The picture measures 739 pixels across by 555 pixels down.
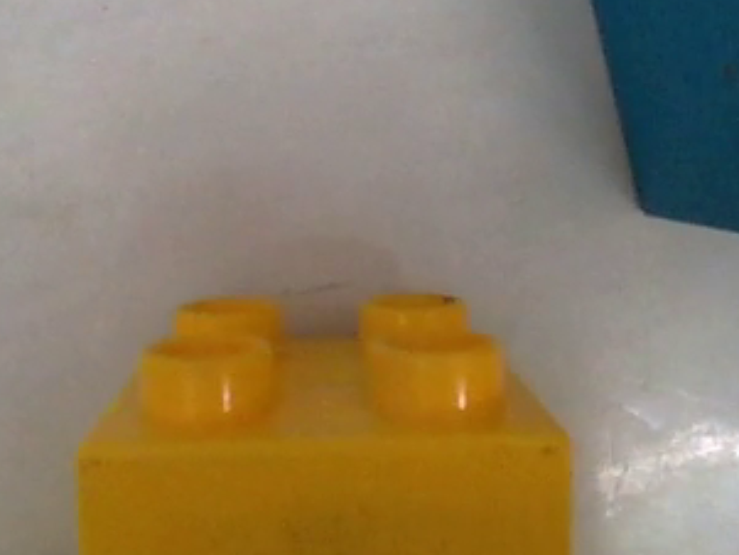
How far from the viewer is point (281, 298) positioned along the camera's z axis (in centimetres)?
9.1

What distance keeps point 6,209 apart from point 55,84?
0.040ft

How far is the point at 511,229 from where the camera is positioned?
9.3 cm

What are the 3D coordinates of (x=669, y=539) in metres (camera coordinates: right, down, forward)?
(0.030, 0.026, 0.099)

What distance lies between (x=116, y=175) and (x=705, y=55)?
0.05m

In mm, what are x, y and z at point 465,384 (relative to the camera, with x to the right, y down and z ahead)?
(6, 7, 65)

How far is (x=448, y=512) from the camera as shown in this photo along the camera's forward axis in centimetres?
6.2

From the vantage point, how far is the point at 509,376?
7.4 cm

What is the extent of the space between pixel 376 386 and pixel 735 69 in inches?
1.32

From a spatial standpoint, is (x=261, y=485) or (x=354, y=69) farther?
(x=354, y=69)

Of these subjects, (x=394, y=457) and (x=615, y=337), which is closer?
(x=394, y=457)

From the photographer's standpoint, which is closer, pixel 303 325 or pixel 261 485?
pixel 261 485

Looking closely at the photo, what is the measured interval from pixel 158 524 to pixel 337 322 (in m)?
0.03

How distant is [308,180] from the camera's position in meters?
0.09

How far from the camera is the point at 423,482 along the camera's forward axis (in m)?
0.06

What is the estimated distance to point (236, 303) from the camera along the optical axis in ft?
0.27

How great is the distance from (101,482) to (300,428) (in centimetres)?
1.3

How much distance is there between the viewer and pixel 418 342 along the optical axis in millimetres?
70

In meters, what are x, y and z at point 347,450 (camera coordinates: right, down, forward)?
(-0.001, 0.011, 0.061)

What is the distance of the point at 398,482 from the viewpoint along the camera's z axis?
62 millimetres
